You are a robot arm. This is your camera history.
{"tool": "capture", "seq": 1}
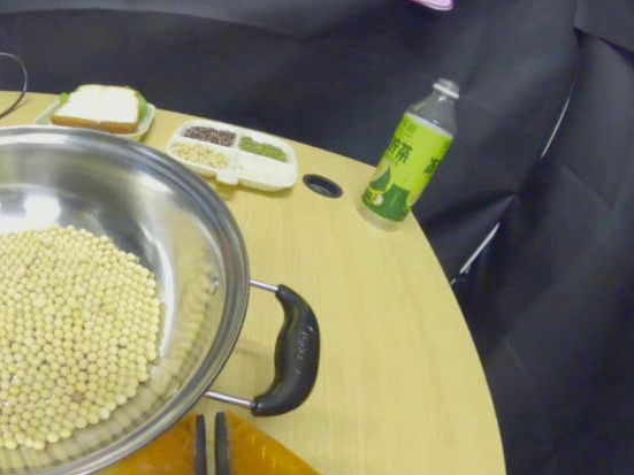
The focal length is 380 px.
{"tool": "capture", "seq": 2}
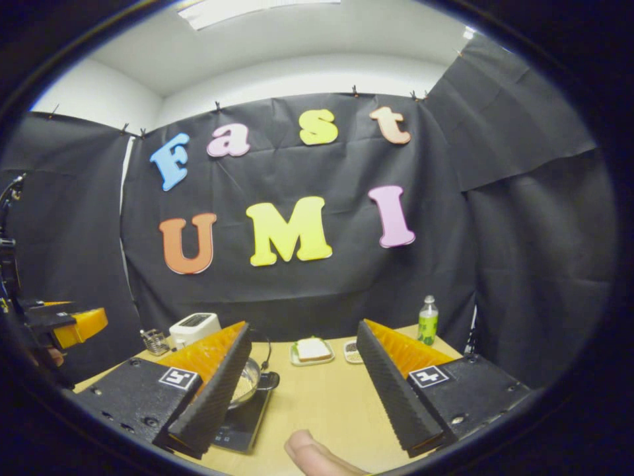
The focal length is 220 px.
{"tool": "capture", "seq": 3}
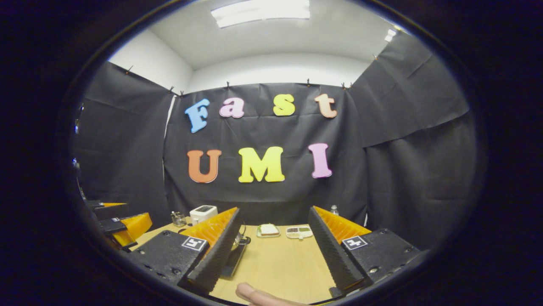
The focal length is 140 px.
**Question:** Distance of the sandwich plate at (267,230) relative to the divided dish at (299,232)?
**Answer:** Around 19.5 cm, point to point.

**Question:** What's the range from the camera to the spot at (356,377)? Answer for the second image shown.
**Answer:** 47.9 cm or so.

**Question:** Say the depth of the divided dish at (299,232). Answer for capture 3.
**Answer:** The divided dish at (299,232) sits about 70.0 cm away.

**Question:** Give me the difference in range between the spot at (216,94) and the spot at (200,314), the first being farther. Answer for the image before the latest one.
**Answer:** Roughly 39.1 cm.

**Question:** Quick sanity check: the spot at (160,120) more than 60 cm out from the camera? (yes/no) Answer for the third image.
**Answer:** Yes

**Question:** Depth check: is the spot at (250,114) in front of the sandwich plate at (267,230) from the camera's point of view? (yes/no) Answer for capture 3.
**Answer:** No

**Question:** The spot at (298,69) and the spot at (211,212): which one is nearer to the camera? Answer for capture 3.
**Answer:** The spot at (211,212), I think.

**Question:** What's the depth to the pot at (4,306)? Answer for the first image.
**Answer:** Close to 14.7 cm.

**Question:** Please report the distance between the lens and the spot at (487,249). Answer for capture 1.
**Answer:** Its depth is about 82.0 cm.

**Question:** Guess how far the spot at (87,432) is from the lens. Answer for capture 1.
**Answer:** Somewhere near 11.7 cm.

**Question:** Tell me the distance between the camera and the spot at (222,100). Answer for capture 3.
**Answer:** Estimated at 124.2 cm.

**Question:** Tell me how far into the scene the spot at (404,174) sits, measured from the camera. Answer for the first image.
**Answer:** Approximately 39.7 cm.

